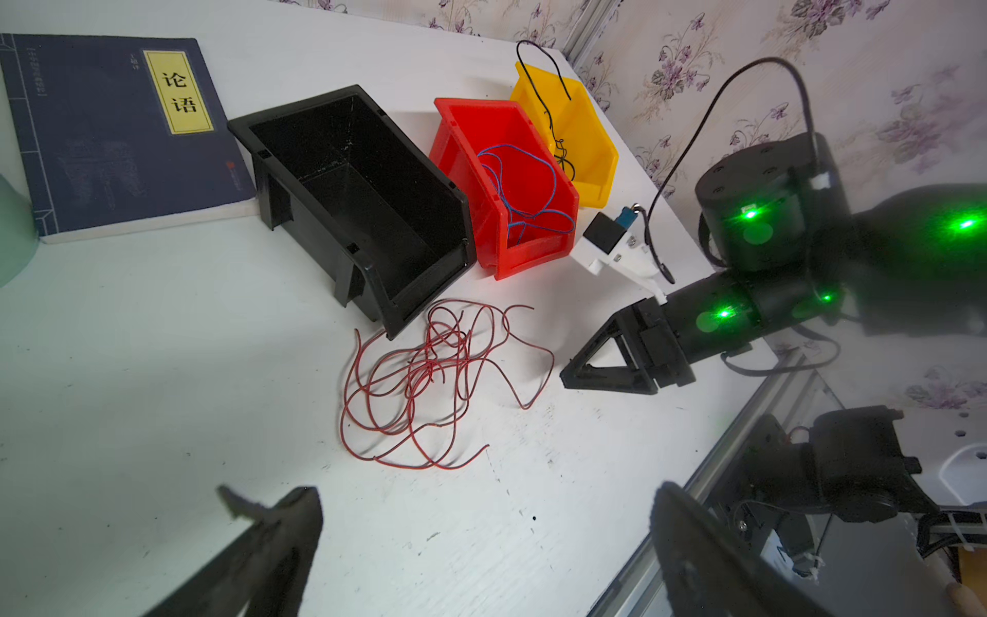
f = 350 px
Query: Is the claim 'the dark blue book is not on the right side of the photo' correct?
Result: yes
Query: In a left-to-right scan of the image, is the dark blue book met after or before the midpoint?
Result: before
